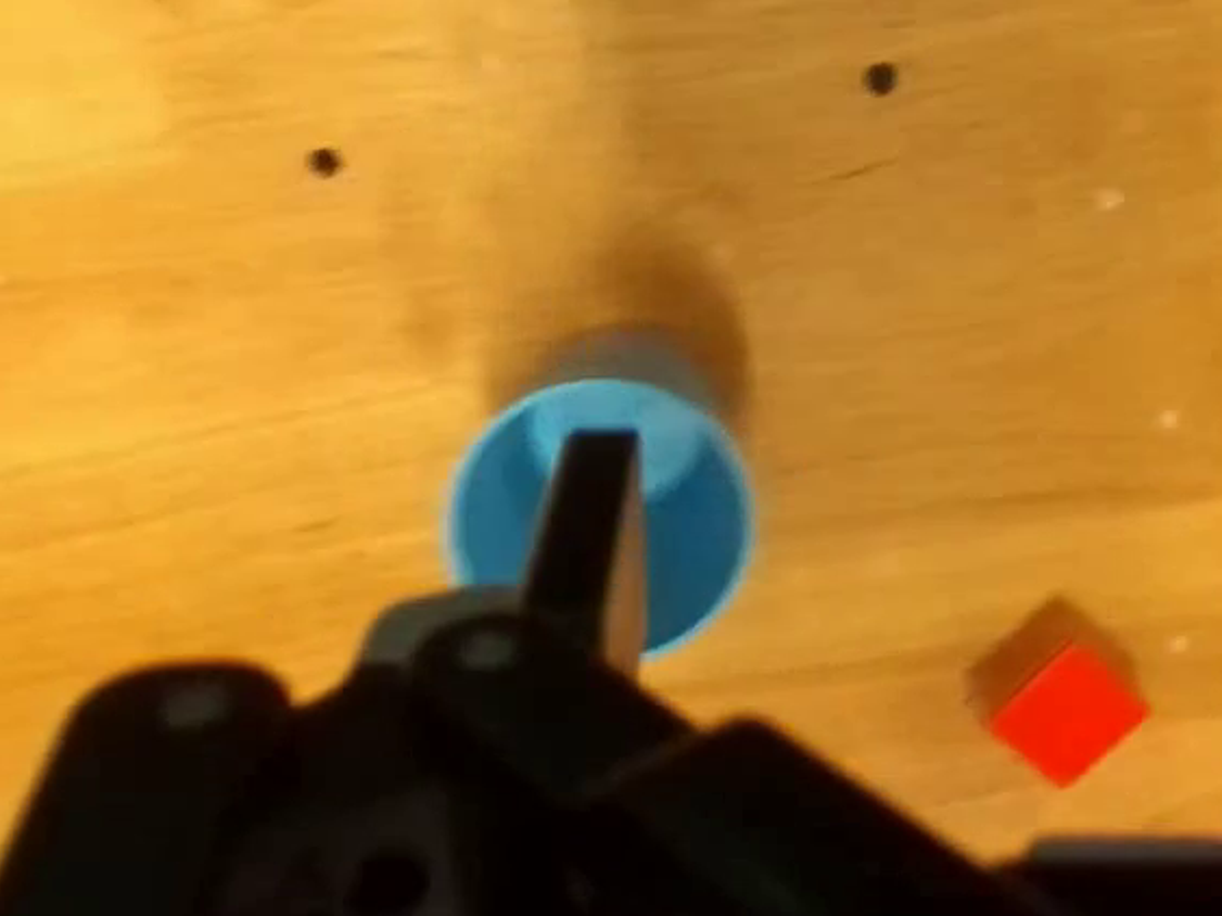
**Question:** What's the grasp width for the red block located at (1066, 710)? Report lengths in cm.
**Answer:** The red block located at (1066, 710): about 5.3 centimeters.

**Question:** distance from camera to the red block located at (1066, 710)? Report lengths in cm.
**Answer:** About 52.6 centimeters from the camera.

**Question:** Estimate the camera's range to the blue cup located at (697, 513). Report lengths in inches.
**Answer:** Roughly 18.6 inches.

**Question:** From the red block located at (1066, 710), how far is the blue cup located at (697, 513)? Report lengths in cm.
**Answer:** Roughly 14.7 centimeters in a straight line.

